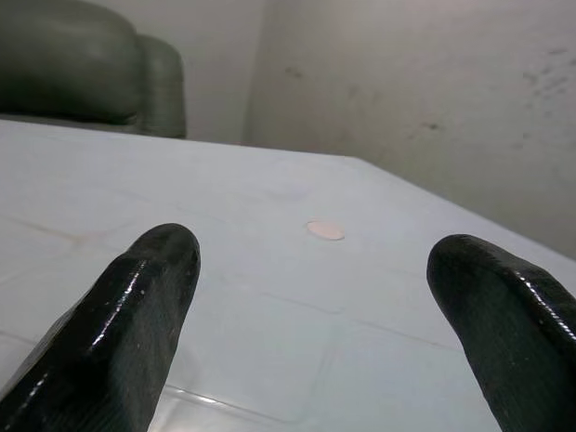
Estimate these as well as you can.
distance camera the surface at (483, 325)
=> 8.0cm
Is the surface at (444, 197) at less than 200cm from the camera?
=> yes
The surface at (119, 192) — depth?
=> 45.7cm
